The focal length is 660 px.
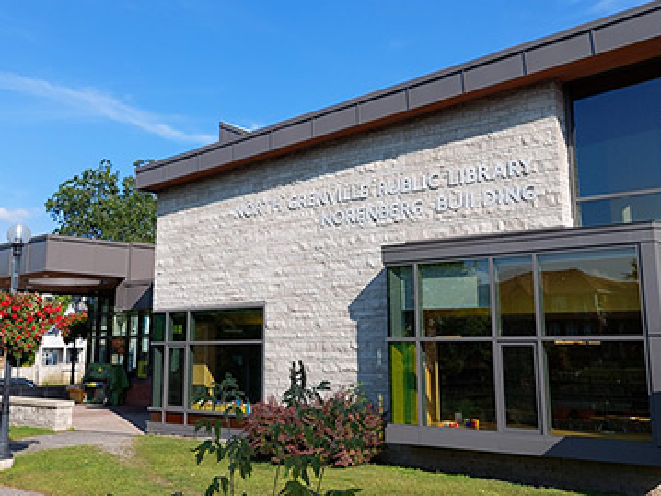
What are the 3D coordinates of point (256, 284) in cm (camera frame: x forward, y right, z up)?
(1507, -170, -84)

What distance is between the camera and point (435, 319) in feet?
36.8

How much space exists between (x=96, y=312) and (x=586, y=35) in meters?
22.0

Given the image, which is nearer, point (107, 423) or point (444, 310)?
point (444, 310)

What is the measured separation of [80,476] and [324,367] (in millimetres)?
4987

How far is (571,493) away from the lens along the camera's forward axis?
31.6 feet

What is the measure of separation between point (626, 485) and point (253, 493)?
5355mm

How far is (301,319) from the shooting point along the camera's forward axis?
1400 centimetres

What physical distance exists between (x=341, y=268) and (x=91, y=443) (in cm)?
667

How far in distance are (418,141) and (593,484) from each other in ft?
22.0

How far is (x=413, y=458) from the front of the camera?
1165 cm

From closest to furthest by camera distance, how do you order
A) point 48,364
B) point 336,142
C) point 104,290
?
point 336,142 < point 104,290 < point 48,364

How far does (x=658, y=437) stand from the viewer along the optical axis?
29.6 ft

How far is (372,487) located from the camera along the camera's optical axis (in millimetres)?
9819

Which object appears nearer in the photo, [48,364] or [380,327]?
[380,327]

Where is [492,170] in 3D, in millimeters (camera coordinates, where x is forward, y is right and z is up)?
(11806, 2876, 1378)

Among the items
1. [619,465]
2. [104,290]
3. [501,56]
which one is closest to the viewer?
[619,465]

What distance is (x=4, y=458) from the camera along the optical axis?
457 inches

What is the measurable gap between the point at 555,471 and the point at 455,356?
2225 millimetres

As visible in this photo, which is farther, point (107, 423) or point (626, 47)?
point (107, 423)

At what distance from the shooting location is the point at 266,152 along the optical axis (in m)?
14.9

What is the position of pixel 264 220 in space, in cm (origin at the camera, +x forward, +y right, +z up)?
(1522, -154, 64)

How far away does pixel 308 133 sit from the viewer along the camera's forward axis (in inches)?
558
